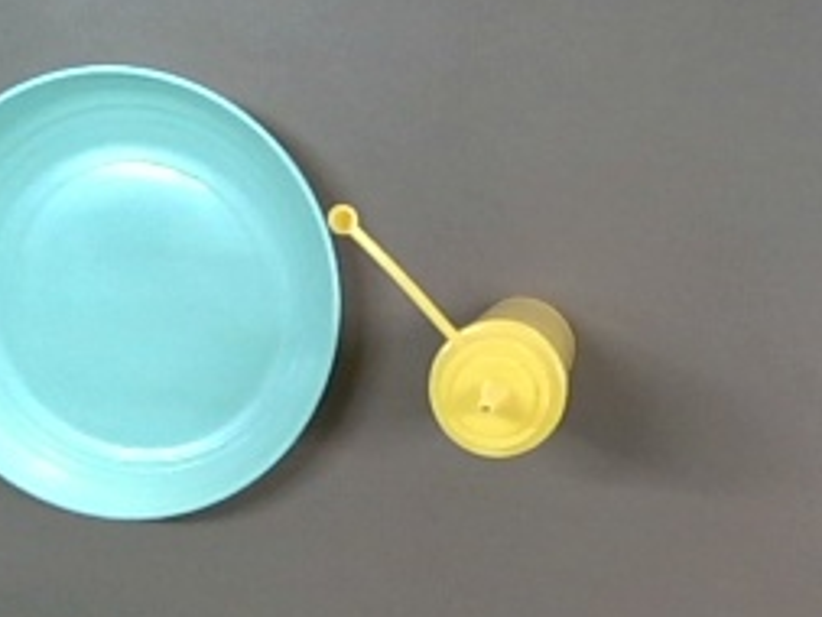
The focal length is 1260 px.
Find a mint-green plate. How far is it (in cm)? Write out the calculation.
Position in the image: (121, 287)
Edges: (118, 69), (118, 517)
Apparent size = 517 - 69 = 448 px
Physical size ~ 19.8 cm
Depth = focal length * physical size / apparent size = 1260 * 19.8 / 448 = 55.7 cm
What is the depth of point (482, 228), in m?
0.562
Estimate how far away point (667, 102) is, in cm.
54.8
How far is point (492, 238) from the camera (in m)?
0.562
